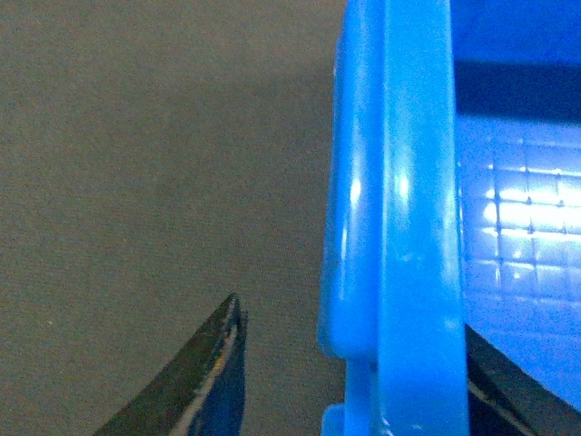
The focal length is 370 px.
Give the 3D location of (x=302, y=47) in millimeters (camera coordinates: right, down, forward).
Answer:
(3, -143, 292)

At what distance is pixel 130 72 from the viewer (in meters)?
0.285

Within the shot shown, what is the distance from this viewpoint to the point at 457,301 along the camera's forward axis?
2.52 inches

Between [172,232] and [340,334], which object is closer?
[340,334]

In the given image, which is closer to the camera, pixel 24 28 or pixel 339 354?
pixel 339 354

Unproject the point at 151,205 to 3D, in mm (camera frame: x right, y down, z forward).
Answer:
(-100, -14, 249)

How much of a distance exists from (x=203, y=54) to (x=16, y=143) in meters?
0.152

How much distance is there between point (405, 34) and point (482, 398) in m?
0.077

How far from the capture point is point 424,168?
0.070 meters

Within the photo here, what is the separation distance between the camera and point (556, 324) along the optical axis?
0.222m

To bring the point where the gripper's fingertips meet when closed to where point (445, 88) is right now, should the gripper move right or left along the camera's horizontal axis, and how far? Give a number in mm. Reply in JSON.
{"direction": "right", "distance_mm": 21}

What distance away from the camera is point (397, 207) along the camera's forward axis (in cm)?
6.8

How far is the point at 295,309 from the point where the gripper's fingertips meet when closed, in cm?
13.1

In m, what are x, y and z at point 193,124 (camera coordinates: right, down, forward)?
(-0.077, -0.075, 0.270)

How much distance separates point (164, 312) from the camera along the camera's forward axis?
0.747 ft

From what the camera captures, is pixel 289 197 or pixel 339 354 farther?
pixel 289 197

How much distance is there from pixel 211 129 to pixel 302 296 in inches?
5.44

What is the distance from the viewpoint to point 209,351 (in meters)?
0.079

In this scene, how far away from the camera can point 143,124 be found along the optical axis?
0.885 feet

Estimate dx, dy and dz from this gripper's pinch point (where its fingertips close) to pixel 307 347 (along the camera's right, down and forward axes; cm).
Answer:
(-0.4, 5.0, 12.1)

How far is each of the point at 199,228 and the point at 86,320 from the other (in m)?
0.088

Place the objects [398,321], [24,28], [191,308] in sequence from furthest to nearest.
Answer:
[24,28] → [191,308] → [398,321]

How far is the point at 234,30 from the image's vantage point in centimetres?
29.8

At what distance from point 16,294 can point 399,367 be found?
0.258m

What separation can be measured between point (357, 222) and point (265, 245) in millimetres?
174

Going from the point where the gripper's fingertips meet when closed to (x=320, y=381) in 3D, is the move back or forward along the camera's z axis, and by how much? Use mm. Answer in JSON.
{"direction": "forward", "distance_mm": 114}

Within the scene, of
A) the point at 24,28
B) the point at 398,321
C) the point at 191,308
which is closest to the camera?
the point at 398,321
